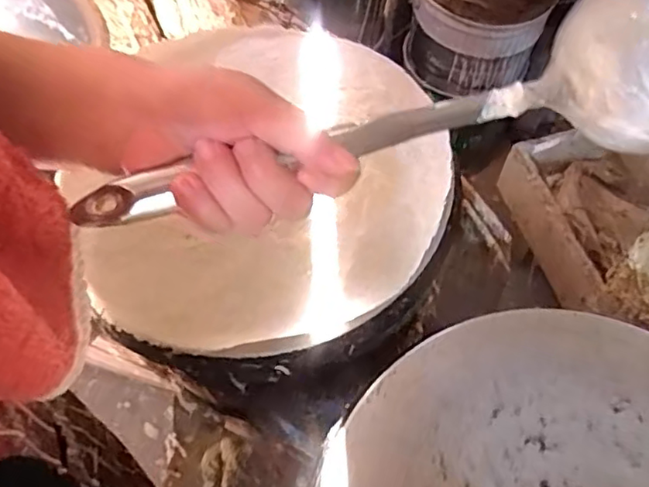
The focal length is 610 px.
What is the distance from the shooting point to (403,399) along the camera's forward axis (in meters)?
0.49

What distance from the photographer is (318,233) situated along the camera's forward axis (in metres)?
0.56

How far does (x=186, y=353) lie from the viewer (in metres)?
0.52

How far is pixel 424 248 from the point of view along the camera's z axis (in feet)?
1.77

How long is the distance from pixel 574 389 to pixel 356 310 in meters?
0.19

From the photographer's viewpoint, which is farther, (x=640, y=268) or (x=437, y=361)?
(x=640, y=268)

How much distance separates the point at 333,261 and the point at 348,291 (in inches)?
1.27

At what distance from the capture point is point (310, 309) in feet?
1.73

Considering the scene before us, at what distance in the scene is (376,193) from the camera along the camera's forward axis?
1.897 feet

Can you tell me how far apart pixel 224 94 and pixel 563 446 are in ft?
1.20

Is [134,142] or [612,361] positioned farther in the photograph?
[612,361]

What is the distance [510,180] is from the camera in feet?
4.45

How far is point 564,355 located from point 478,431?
0.320 feet

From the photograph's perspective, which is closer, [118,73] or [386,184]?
[118,73]

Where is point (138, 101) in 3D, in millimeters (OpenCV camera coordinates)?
(-85, -65, 282)

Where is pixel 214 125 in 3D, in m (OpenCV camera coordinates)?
(-0.049, -0.053, 0.274)

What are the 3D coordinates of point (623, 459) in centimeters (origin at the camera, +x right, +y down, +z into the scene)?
(22.4, 16.2, 45.0)

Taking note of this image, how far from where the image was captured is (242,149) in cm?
27.9

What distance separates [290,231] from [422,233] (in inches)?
4.70

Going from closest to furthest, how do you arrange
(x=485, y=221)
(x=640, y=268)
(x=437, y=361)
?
1. (x=437, y=361)
2. (x=640, y=268)
3. (x=485, y=221)

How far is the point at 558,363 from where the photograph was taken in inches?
19.33

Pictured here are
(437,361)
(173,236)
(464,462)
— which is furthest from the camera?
(173,236)

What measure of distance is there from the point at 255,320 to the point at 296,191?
0.26 m
